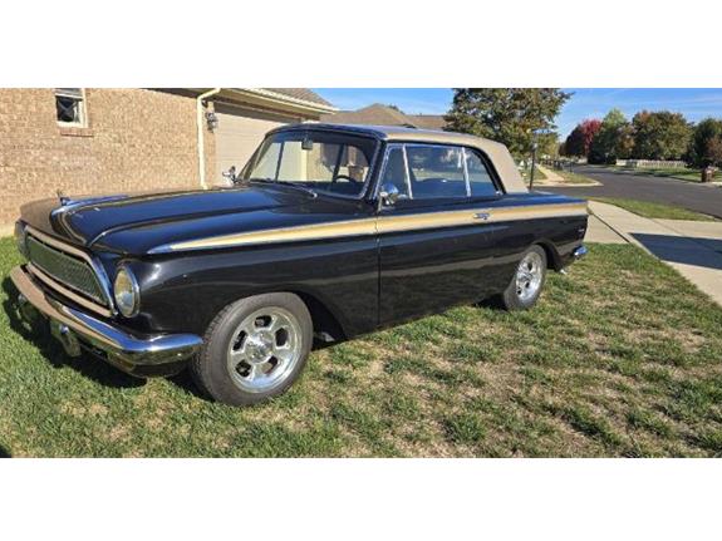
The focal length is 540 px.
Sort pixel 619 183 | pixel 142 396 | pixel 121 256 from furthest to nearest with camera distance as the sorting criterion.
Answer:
pixel 619 183 → pixel 142 396 → pixel 121 256

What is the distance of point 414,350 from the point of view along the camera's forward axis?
13.8ft

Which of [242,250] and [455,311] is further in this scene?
[455,311]

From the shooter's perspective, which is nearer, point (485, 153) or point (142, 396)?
point (142, 396)

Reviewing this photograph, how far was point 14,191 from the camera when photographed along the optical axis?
25.8 ft

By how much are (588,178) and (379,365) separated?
4133 cm

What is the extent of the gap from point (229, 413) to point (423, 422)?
1144mm

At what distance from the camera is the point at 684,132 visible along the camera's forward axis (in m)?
68.9

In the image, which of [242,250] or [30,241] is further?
[30,241]

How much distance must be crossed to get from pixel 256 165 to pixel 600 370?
124 inches

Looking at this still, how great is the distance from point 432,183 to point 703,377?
2.48m

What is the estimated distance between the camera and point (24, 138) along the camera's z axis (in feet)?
25.8

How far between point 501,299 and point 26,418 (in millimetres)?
3910

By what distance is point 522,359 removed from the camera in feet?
13.5

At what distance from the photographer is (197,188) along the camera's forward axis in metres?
4.21

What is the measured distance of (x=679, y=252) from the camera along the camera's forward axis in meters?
8.71

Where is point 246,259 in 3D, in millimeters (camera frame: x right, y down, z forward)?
(-626, -62, 2959)

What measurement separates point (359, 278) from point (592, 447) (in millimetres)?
1693

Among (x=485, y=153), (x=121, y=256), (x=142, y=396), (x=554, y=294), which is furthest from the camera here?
(x=554, y=294)

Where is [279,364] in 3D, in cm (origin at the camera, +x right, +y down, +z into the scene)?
(-51, 59, 338)

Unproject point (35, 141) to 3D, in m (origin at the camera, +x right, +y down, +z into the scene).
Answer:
(-4.77, -1.90, 8.00)

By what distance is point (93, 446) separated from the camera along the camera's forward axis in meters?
2.81

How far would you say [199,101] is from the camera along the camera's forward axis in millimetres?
10980
